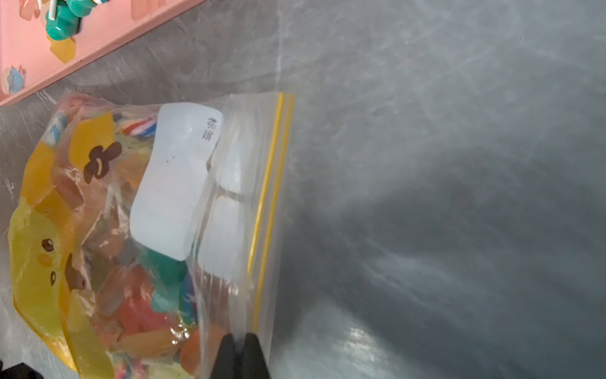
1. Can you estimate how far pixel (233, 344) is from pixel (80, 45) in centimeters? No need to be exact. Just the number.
20
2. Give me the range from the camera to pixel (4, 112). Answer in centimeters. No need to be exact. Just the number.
26
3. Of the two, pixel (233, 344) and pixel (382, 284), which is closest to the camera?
pixel (233, 344)
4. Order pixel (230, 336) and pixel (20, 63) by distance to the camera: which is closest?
pixel (230, 336)
